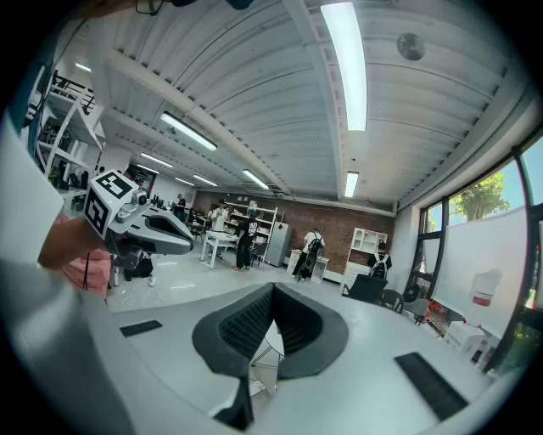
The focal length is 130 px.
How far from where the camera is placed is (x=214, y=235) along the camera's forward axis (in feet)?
9.921

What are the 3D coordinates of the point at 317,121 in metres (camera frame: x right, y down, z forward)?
(0.679, -1.483, 1.654)

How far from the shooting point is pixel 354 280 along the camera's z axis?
3.216m

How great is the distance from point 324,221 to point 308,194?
51.95 inches

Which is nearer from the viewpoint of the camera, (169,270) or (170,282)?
(170,282)

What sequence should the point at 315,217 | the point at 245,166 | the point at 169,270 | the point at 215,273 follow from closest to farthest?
the point at 169,270, the point at 215,273, the point at 245,166, the point at 315,217

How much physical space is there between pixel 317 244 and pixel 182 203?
6095mm

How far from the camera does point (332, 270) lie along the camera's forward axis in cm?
416.8

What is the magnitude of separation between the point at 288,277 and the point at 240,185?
4.458 meters

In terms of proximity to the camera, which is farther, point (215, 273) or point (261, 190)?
point (261, 190)

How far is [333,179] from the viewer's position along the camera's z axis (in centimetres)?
341.3

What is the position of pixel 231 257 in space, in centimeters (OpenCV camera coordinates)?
(-148.9, 136.7, 427.6)

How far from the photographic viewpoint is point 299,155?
9.087 feet

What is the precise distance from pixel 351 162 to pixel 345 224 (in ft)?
8.193

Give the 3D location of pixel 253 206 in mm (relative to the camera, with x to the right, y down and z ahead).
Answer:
(-856, -466, 5319)

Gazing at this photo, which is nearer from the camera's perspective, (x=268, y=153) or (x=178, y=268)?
(x=178, y=268)

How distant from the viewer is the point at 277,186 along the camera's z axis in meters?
5.186

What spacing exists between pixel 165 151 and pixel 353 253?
7.786 metres

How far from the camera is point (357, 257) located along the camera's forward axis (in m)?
3.798

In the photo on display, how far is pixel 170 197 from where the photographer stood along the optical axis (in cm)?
557.9

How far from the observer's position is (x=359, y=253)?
149.02 inches

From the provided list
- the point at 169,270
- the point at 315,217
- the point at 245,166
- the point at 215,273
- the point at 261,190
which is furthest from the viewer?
the point at 261,190

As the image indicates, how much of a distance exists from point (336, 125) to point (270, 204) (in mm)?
4577
